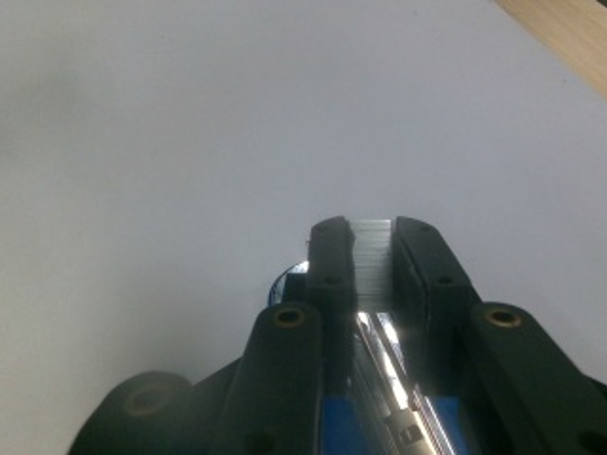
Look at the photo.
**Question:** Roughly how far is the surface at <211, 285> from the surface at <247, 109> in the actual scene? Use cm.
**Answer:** 11.2 cm

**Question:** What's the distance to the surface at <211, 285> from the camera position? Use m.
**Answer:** 0.190 m

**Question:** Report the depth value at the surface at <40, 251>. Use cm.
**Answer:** 20.9 cm

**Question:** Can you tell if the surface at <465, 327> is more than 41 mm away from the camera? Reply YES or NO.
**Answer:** YES

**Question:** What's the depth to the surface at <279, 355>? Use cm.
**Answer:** 6.1 cm

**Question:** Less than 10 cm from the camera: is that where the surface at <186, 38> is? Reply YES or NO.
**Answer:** NO

